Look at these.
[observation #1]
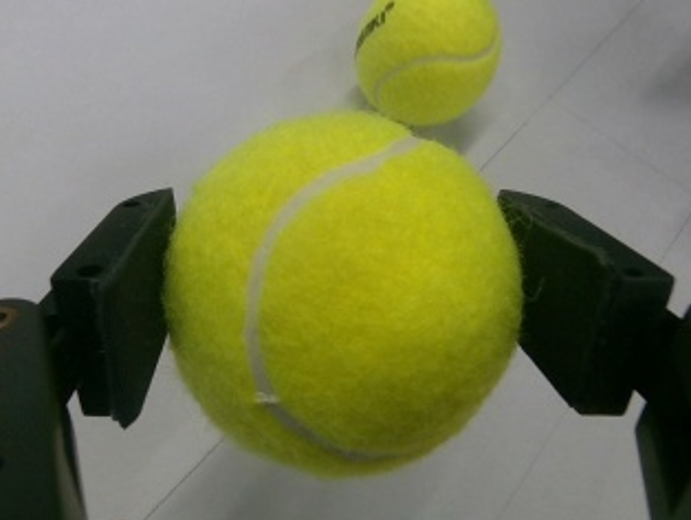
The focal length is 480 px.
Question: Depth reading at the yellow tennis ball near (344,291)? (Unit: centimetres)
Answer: 7.5 cm

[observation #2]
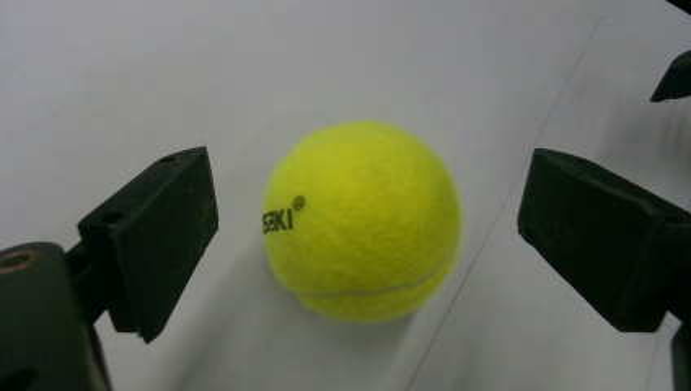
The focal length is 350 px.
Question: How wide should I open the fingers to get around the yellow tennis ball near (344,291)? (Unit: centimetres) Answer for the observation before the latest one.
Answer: 6.7 cm

